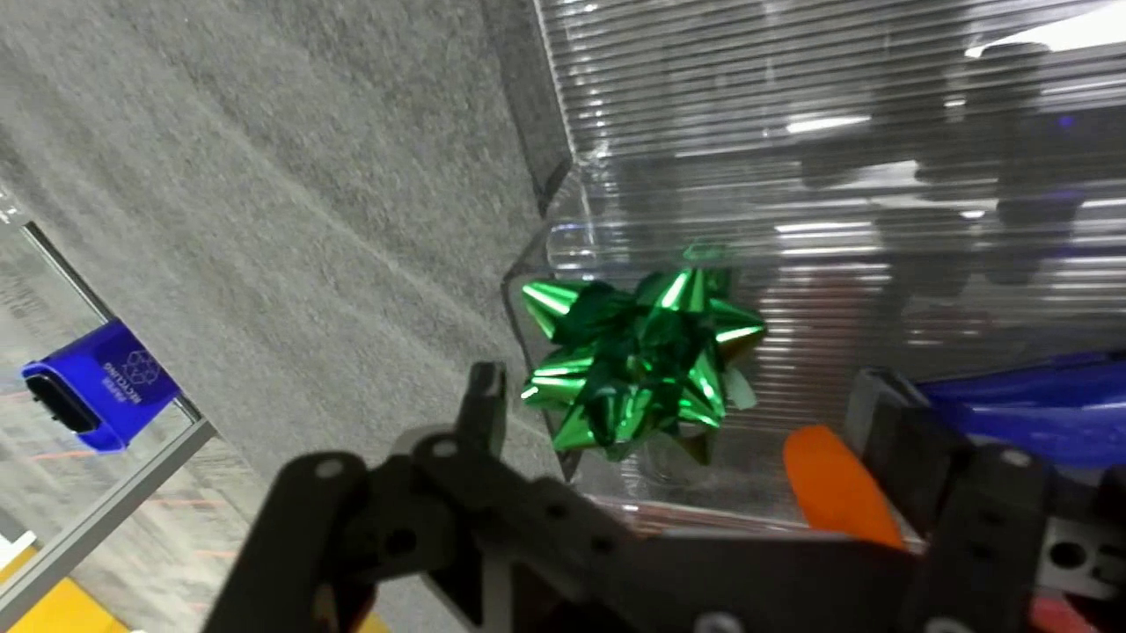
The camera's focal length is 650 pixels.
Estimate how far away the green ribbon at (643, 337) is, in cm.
17.2
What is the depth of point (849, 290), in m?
0.177
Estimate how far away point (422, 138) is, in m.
0.234
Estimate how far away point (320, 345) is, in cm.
33.3
